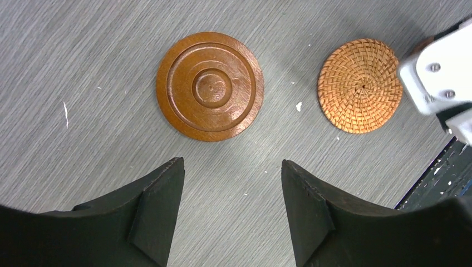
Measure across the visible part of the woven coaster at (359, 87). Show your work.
True size: about 10.5 cm
Edges: (352, 41), (366, 132)
Apparent size = sqrt((366 - 352)^2 + (132 - 41)^2) = 92 px
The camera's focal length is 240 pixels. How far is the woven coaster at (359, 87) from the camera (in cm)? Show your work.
Depth = focal length * true size / apparent size = 240 * 10.5 / 92 = 27.4 cm
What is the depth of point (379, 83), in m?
0.278
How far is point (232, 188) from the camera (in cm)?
27.4
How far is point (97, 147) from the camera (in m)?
0.244
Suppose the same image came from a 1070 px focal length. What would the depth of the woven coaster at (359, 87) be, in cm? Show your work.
Depth = focal length * true size / apparent size = 1070 * 10.5 / 92 = 122.1 cm
